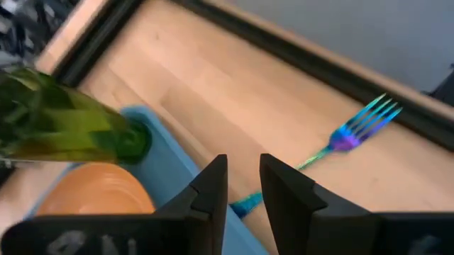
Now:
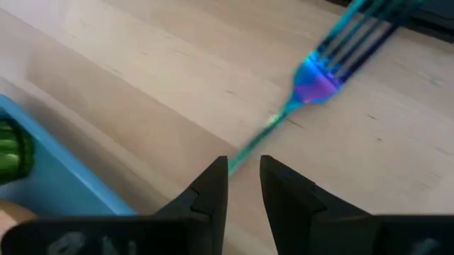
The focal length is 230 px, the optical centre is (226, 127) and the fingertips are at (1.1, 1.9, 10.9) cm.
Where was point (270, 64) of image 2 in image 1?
[318, 126]
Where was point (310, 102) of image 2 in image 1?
[338, 150]
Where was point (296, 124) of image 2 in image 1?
[329, 162]
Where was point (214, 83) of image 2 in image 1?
[281, 128]
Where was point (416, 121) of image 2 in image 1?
[397, 173]
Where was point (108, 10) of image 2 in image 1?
[226, 78]
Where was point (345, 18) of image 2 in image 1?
[362, 112]
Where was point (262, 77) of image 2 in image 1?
[311, 132]
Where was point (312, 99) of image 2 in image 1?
[339, 149]
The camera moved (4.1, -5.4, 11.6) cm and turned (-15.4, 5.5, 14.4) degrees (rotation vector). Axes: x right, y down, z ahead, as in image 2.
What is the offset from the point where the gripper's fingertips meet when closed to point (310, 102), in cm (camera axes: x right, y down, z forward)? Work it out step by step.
Match in image 1: (338, 150)
Lens distortion: small
Without the rotation = (338, 150) rotated by (15.4, -5.5, -14.4) degrees = (309, 63)
Shift in y = 63 - 102 = -39 px
Pixels from centre = 63 - 127 = -64 px
Depth = (focal length × move down - pixels from centre × move ahead) / shift = (230 × (-5.4) - (-64) × 11.6) / (-39) = (-1242 - (-742.4)) / (-39) = -499.6 / (-39) = 12.8 cm
Right of the camera = (x - centre x) × depth / focal length = (310 - 226) × 12.8 / 230 = 4.7 cm
Down from the camera = (y - centre y) × depth / focal length = (102 - 127) × 12.8 / 230 = -1.4 cm
From the fingertips = (right, down, depth) - fingertips = (4.7, -1.4, 12.8) - (1.1, 1.9, 10.9) = (3.6, -3.3, 1.9) cm
Between the fingers? no
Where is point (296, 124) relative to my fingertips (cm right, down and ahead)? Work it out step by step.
Match in image 1: (329, 162)
Lens distortion: small
Without the rotation = (329, 162) rotated by (15.4, -5.5, -14.4) degrees = (302, 77)
Shift in y = 77 - 124 = -47 px
Pixels from centre = 77 - 127 = -50 px
Depth = (focal length × move down - pixels from centre × move ahead) / shift = (230 × (-5.4) - (-50) × 11.6) / (-47) = (-1242 - (-580)) / (-47) = -662 / (-47) = 14.1 cm
Right of the camera = (x - centre x) × depth / focal length = (296 - 226) × 14.1 / 230 = 4.3 cm
Down from the camera = (y - centre y) × depth / focal length = (124 - 127) × 14.1 / 230 = -0.2 cm
From the fingertips = (right, down, depth) - fingertips = (4.3, -0.2, 14.1) - (1.1, 1.9, 10.9) = (3.2, -2.1, 3.2) cm
Between the fingers? no
